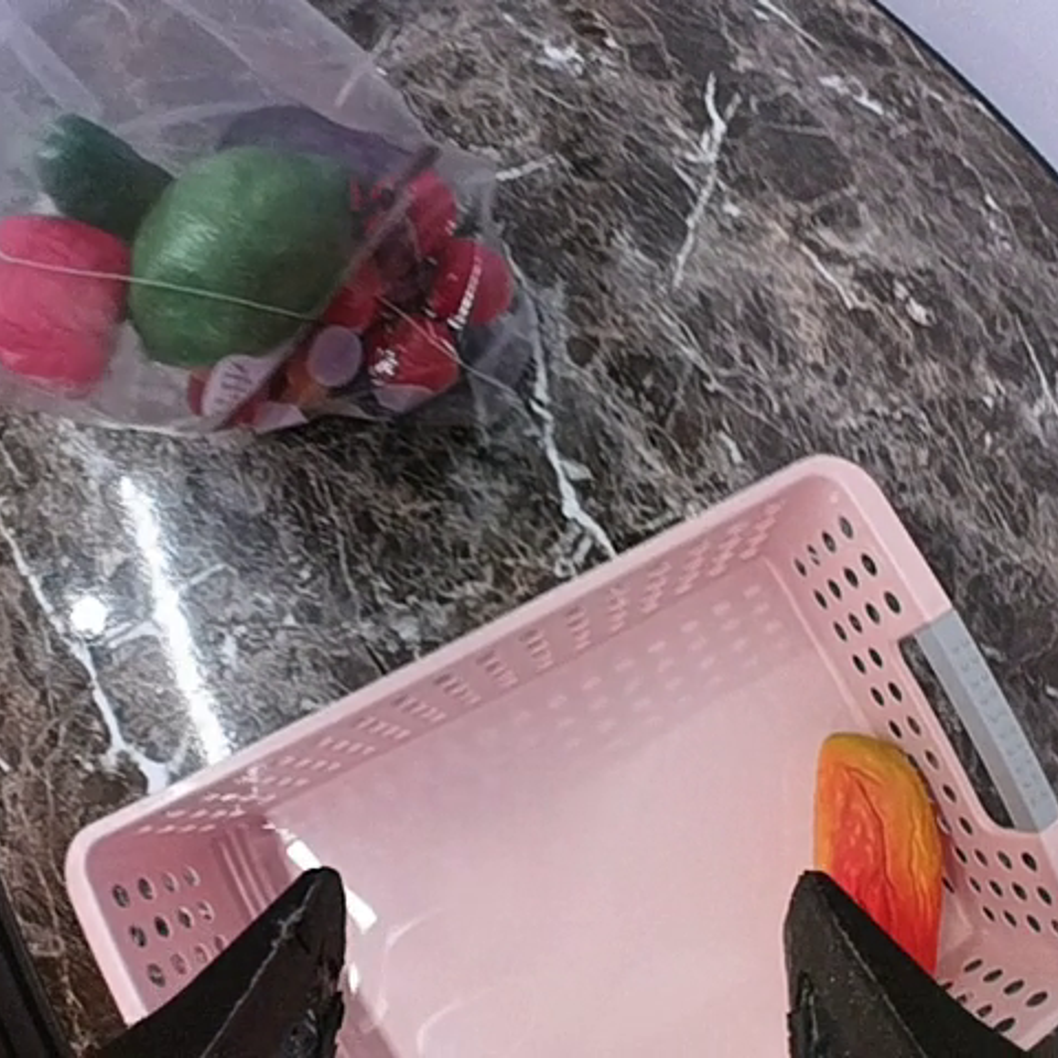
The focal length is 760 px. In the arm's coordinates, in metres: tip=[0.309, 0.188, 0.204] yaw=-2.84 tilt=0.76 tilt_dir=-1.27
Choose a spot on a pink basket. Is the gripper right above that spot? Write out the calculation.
Pink basket: pixel (563, 810)
Going straight down, the gripper lands at: (569, 819)
Offset right in the image ≈ -0.003 m
Offset up in the image ≈ 0.004 m
Image right, in the arm's axes = (cos(yaw), sin(yaw)) = (cos(-2.84), sin(-2.84)) = (-0.955, -0.297)
Image up, in the arm's axes = (-sin(yaw), cos(yaw)) = (0.297, -0.955)
Move = offset right × image right + offset up × image up = -0.003 × (-0.955, -0.297) + 0.004 × (0.297, -0.955) = (0.004, -0.003) m
Goal = tip + move = (0.309, 0.188) + (0.004, -0.003) = (0.313, 0.185) m
Distance to move = √(0.004² + (-0.003)²) = 0.005 m
Lined up (within 0.02 m)? 0.005 < 0.02, so yes
